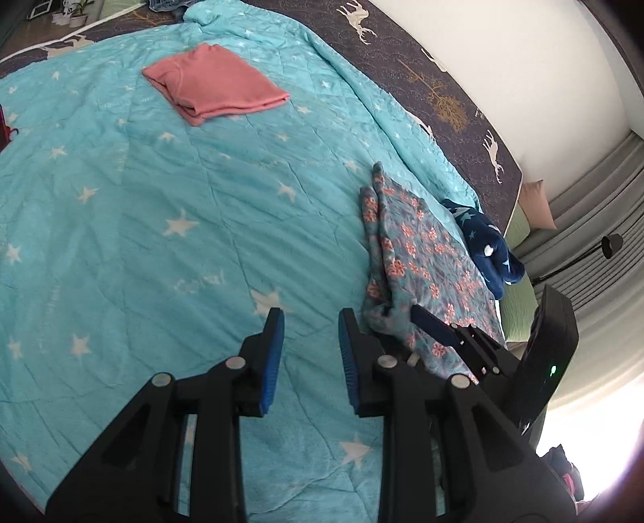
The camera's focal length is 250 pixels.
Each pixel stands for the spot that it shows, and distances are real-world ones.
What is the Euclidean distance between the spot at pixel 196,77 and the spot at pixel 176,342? ~409 mm
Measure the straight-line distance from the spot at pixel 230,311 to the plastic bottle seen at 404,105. not in frame
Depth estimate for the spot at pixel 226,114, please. ~305 mm
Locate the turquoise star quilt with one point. 161,241
